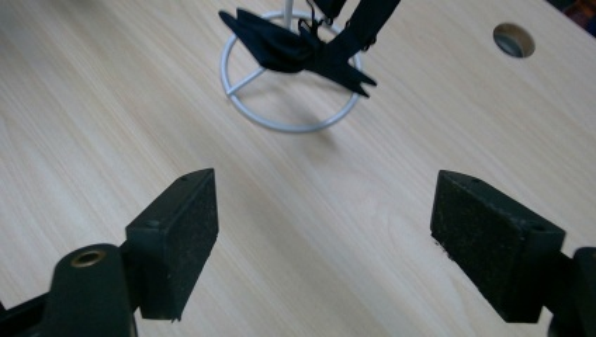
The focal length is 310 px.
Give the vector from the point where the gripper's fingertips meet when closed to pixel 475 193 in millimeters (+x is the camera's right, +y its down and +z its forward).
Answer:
(37, 0, -34)

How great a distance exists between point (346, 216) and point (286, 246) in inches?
2.19

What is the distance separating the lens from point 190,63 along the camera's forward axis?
0.287m

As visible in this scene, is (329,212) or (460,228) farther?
(329,212)

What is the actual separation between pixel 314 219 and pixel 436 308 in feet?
0.388

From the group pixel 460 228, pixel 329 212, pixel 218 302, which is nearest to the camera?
pixel 460 228

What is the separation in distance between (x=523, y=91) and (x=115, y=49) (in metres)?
0.410

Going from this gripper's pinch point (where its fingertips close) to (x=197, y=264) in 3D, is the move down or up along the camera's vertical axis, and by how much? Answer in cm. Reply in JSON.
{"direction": "down", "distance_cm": 1.9}

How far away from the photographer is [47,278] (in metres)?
0.217

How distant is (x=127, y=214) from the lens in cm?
23.7

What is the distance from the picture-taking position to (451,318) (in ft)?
0.783

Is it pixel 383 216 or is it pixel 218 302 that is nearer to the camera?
pixel 218 302

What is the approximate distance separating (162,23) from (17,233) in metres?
0.218

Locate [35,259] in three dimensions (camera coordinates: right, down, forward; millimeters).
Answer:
(-191, 66, 221)

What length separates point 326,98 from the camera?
28.9 centimetres

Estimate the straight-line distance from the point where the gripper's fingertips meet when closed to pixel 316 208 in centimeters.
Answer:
14.5

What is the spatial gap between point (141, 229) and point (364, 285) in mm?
211

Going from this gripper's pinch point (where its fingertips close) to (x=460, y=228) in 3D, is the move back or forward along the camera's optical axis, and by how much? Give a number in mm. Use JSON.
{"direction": "back", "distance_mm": 29}

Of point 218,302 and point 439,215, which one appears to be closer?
point 439,215

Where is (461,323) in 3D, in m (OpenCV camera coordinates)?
(0.129, 0.122, 0.238)

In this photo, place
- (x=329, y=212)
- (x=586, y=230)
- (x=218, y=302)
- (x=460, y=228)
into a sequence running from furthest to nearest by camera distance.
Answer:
(x=586, y=230)
(x=329, y=212)
(x=218, y=302)
(x=460, y=228)

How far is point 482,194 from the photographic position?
3.06 inches

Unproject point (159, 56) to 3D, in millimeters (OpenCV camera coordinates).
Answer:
(-130, -105, 286)

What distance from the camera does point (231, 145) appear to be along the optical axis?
265 millimetres

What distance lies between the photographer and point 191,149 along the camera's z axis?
260mm

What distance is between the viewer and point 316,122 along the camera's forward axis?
280mm

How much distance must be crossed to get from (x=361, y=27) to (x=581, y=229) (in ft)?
0.903
